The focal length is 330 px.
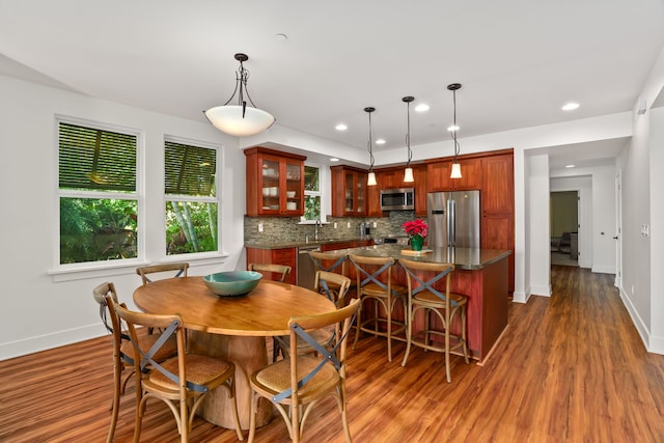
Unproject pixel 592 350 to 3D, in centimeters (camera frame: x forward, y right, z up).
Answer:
(317, 252, -124)

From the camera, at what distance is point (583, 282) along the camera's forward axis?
20.9 feet

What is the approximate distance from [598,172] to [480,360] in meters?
6.95

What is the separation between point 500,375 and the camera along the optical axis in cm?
267

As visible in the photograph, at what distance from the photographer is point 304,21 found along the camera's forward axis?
2.15m

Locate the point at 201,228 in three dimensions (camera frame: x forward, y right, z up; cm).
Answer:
(463, -183, -10)

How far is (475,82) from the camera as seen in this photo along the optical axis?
3.15 meters

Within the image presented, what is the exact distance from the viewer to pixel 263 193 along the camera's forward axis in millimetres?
4844

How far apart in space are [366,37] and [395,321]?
106 inches

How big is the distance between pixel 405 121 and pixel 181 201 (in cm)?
319

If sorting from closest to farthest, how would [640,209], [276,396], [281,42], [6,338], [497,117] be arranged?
[276,396], [281,42], [6,338], [640,209], [497,117]

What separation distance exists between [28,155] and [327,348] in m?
3.40

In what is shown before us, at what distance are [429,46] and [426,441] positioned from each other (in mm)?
2658

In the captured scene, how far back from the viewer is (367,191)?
695 cm

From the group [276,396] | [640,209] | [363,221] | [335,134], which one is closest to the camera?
[276,396]

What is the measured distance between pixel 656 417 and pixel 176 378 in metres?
2.91

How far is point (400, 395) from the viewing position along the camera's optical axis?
2359 millimetres

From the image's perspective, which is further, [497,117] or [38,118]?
[497,117]

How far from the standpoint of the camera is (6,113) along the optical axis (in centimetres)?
302

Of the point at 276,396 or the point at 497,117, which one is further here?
the point at 497,117

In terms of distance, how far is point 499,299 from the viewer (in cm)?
344

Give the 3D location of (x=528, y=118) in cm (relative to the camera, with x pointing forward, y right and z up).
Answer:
(430, 258, 135)

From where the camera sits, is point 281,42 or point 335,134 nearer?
point 281,42
